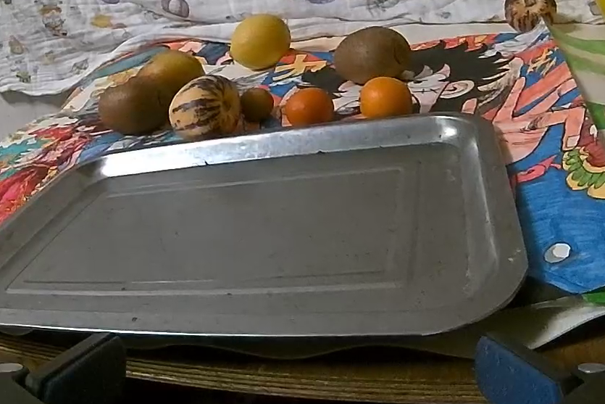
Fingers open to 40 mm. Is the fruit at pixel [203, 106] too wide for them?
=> Yes.
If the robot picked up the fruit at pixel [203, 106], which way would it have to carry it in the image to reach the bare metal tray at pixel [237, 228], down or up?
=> down
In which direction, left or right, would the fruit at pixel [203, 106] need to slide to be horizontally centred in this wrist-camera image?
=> right
